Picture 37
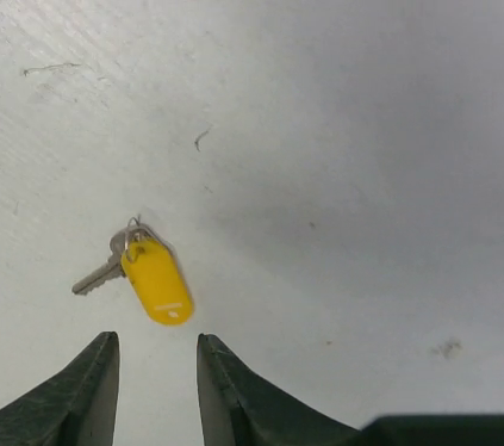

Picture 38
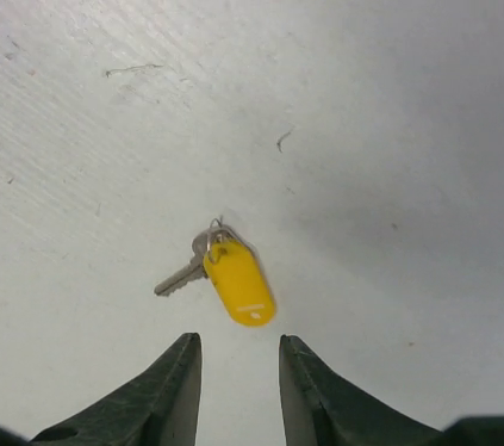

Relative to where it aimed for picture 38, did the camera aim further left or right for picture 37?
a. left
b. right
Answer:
b. right
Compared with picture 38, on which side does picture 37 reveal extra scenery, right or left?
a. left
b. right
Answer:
b. right
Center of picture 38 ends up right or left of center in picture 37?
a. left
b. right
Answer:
a. left
